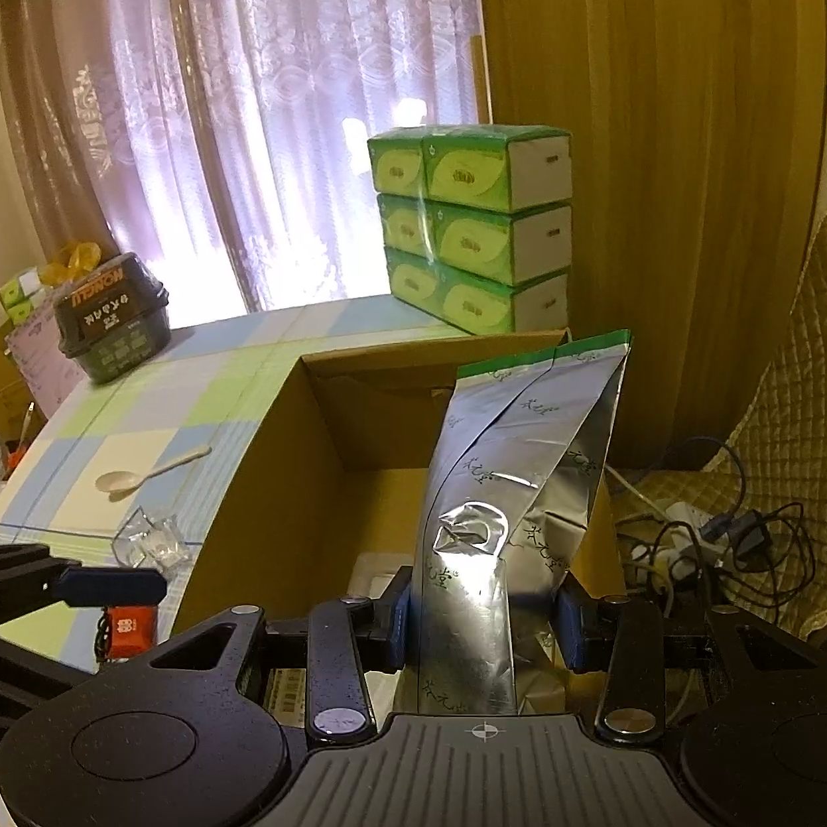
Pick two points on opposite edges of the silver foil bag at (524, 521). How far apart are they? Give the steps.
Real size ≈ 3.8 cm
Edge pixels: (425, 495), (581, 537)
Size in the image = √((581 − 425)² + (537 − 495)²) = 162 px
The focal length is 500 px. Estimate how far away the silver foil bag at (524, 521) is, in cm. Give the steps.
Depth = focal length × real size ÷ size in the image = 500 × 3.8 ÷ 162 = 11.7 cm
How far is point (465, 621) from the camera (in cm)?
9.6
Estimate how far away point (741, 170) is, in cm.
56.9
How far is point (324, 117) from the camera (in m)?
1.193
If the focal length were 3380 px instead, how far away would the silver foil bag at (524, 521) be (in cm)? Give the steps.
Depth = focal length × real size ÷ size in the image = 3380 × 3.8 ÷ 162 = 79.3 cm
